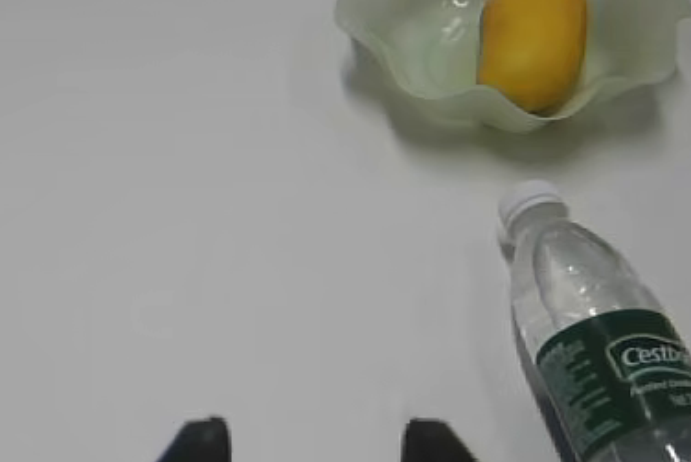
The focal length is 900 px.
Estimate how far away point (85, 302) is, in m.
0.45
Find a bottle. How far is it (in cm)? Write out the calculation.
Position in the image: (662, 455)
Edge pixels: (548, 393), (671, 326)
Apparent span = √((671 − 548)² + (393 − 326)²) = 140 px
True span ≈ 5.8 cm
Depth = focal length × true span / apparent span = 900 × 5.8 / 140 = 37.3 cm
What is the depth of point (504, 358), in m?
0.42
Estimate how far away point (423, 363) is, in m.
0.42
